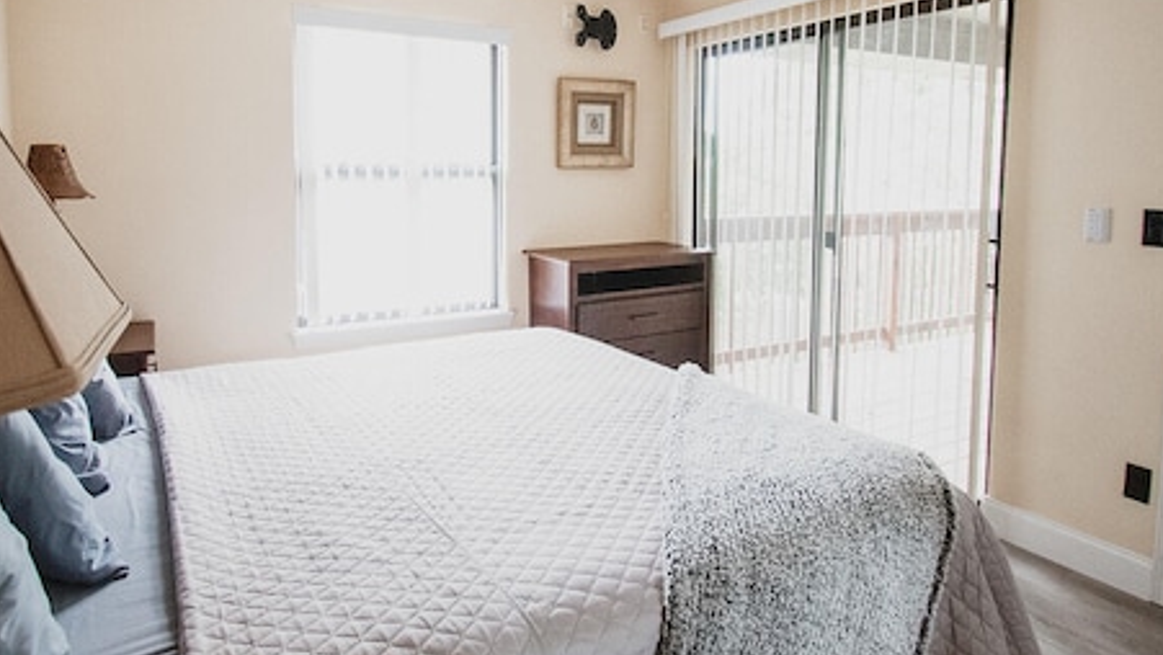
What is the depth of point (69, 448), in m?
1.535
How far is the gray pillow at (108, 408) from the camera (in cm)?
184.6
